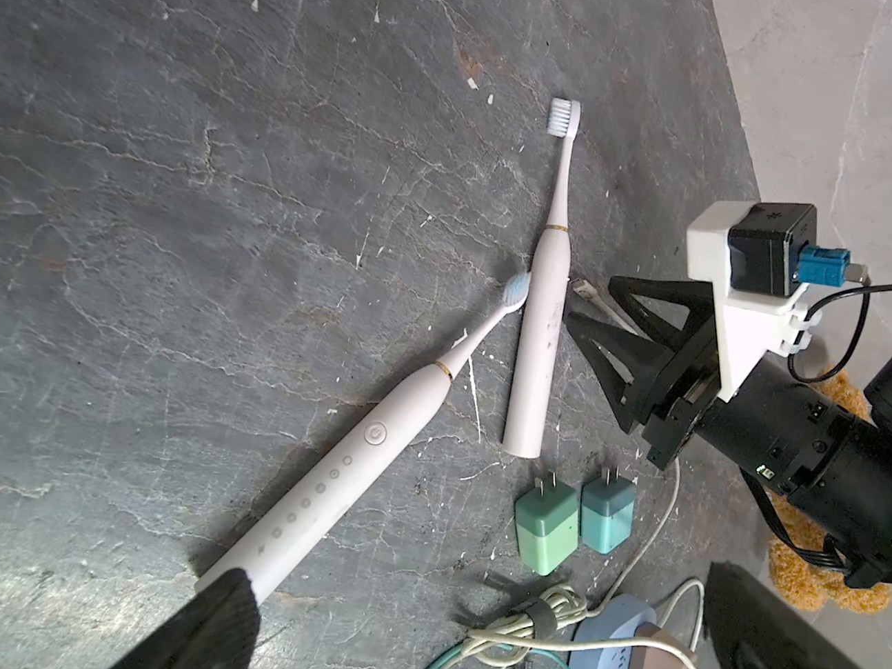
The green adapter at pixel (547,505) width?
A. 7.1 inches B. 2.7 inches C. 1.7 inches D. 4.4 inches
C
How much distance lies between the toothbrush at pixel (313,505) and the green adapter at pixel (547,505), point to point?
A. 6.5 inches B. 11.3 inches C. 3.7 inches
A
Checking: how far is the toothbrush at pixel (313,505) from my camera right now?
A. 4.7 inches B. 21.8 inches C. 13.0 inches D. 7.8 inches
D
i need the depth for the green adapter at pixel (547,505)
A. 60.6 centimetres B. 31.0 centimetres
B
